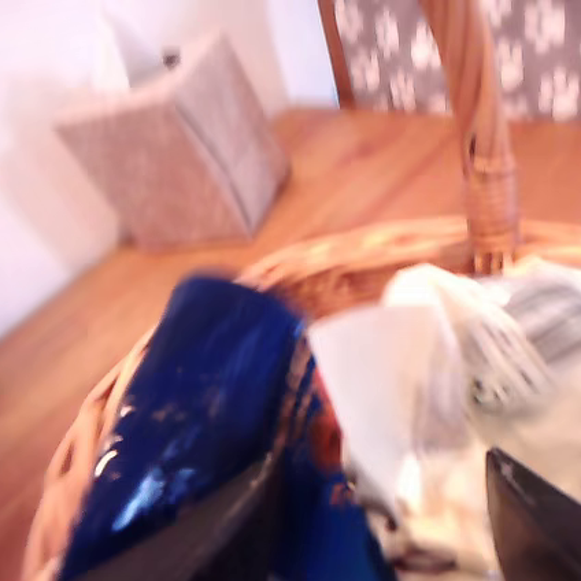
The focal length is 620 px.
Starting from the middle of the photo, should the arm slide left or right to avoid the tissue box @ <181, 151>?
right

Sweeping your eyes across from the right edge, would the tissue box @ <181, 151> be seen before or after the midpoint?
after

